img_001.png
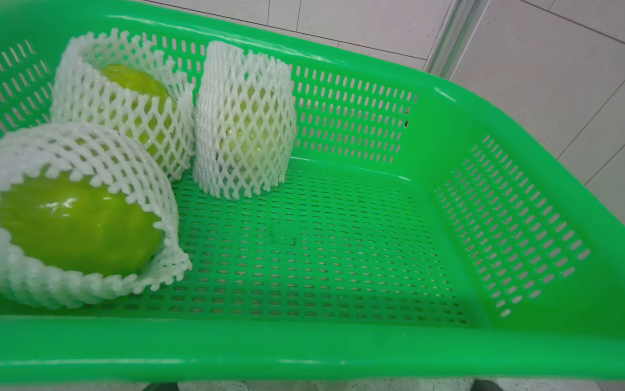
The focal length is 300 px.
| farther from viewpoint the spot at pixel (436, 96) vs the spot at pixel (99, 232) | the spot at pixel (436, 96) |
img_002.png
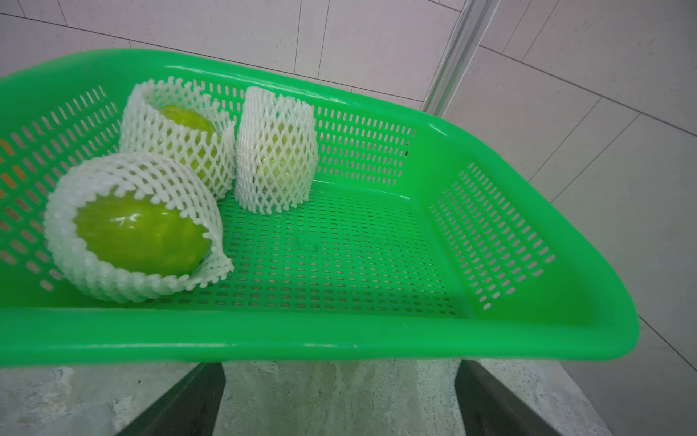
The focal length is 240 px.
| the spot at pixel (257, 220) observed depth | 23.4cm |
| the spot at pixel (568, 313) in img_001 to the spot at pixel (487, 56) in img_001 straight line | 25.3cm |
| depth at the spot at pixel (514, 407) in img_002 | 6.7cm |
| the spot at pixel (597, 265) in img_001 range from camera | 16.2cm |
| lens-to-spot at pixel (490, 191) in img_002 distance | 23.2cm |
